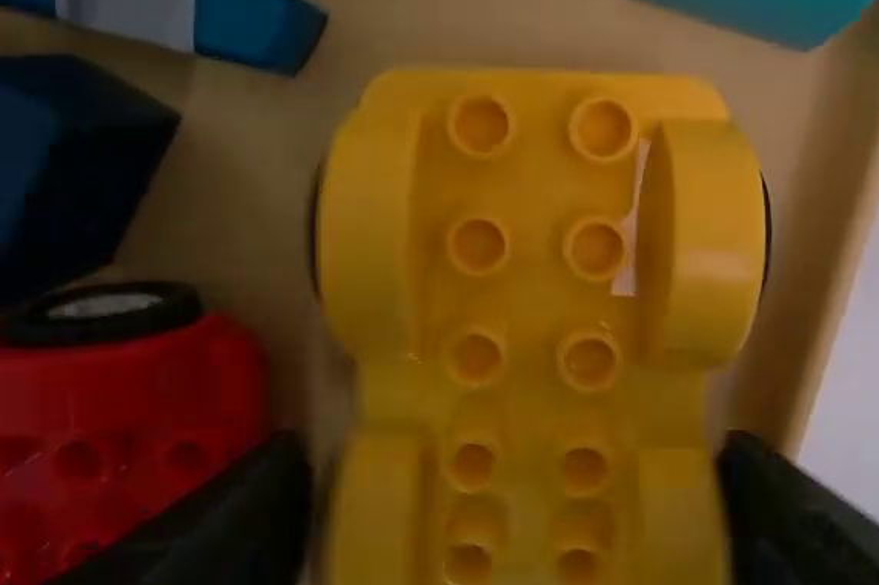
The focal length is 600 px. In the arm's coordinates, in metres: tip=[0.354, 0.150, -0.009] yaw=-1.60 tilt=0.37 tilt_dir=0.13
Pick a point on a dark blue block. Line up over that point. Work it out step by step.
Dark blue block: at (83, 135)
Going straight down, the gripper lands at: (508, 465)
Offset right in the picture ≈ -0.054 m
Offset up in the picture ≈ 0.050 m
Picture right, in the arm's axes = (cos(yaw), sin(yaw)) = (cos(-1.60), sin(-1.60)) = (-0.029, -1.000)
Picture up, in the arm's axes = (-sin(yaw), cos(yaw)) = (1.000, -0.029)
Move = offset right × picture right + offset up × picture up = -0.054 × (-0.029, -1.000) + 0.050 × (1.000, -0.029) = (0.052, 0.053) m
Goal = tip + move = (0.354, 0.150) + (0.052, 0.053) = (0.406, 0.203) m
Length of the move = √(0.052² + 0.053²) = 0.074 m
Lined up to begin with (within 0.02 m)? 0.074 ≥ 0.02, so no
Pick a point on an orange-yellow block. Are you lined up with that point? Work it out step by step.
Orange-yellow block: at (541, 238)
Going straight down, the gripper lands at: (508, 465)
Offset right in the picture ≈ 0.006 m
Offset up in the picture ≈ 0.036 m
Picture right, in the arm's axes = (cos(yaw), sin(yaw)) = (cos(-1.60), sin(-1.60)) = (-0.029, -1.000)
Picture up, in the arm's axes = (-sin(yaw), cos(yaw)) = (1.000, -0.029)
Move = offset right × picture right + offset up × picture up = 0.006 × (-0.029, -1.000) + 0.036 × (1.000, -0.029) = (0.036, -0.007) m
Goal = tip + move = (0.354, 0.150) + (0.036, -0.007) = (0.390, 0.143) m
Length of the move = √(0.036² + (-0.007)²) = 0.037 m
Lined up (within 0.02 m)? 0.037 ≥ 0.02, so no
